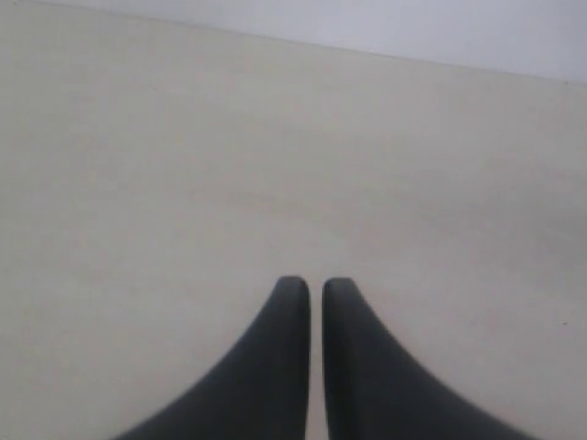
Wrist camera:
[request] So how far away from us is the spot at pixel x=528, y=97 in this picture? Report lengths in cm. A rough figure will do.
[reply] approximately 59 cm
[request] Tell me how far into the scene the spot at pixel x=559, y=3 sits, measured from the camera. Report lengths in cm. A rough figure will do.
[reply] approximately 55 cm
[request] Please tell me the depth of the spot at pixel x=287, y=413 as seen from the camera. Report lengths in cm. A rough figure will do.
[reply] approximately 7 cm
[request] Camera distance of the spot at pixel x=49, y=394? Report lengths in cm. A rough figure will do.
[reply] approximately 29 cm
